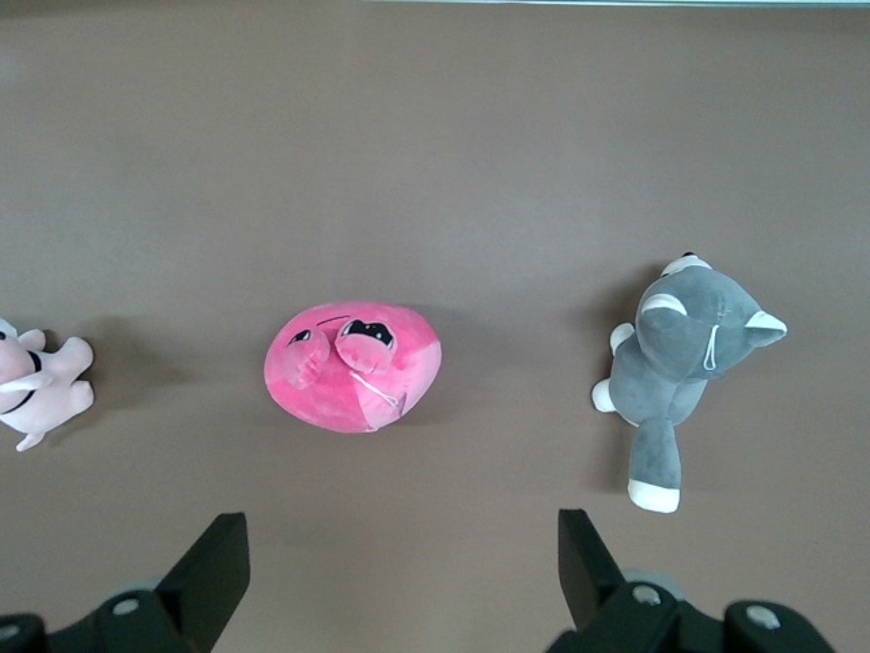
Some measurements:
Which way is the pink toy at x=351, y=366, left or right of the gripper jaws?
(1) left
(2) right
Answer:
1
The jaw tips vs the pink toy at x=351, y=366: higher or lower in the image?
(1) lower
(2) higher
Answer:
1
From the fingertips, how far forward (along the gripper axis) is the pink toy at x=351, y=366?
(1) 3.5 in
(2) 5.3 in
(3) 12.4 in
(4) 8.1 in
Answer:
3
